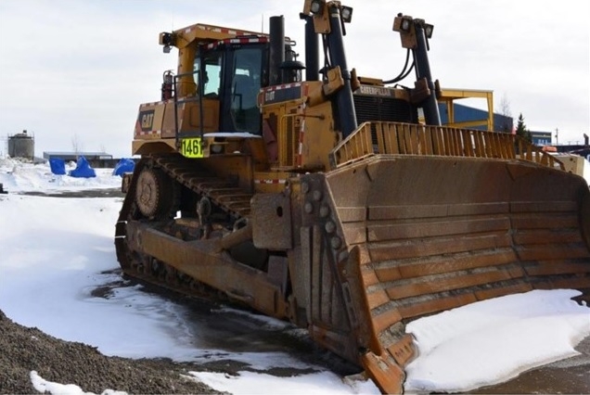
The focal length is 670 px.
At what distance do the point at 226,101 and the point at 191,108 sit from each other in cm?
46

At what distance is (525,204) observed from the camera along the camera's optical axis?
273 inches

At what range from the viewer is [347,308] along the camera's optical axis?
484 centimetres

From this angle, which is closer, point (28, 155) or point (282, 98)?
point (282, 98)

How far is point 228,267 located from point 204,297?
3.93ft

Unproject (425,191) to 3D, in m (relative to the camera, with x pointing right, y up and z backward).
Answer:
(1.16, 0.05, -5.94)

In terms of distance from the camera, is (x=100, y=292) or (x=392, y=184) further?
(x=100, y=292)

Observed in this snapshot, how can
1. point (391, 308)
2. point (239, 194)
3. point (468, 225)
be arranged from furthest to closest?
point (239, 194) > point (468, 225) > point (391, 308)

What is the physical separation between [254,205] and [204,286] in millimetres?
2275

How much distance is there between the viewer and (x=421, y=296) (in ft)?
18.2

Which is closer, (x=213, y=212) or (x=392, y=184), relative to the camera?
(x=392, y=184)

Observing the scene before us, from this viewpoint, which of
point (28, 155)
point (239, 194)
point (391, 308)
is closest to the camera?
point (391, 308)

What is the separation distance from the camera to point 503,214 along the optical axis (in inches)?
266

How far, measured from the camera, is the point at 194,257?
7.15 metres

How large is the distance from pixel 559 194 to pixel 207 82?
4.31 meters

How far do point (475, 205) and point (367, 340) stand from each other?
2.35 m

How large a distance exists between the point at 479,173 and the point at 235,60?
10.8 feet

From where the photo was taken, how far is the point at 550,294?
6.43 m

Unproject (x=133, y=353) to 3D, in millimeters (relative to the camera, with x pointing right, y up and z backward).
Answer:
(-1327, -1281, -5457)

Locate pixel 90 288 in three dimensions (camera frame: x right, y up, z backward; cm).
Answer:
(-252, -113, -821)

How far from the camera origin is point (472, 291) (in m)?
5.96

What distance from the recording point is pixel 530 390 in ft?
15.5

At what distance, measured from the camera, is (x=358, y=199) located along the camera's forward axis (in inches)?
210
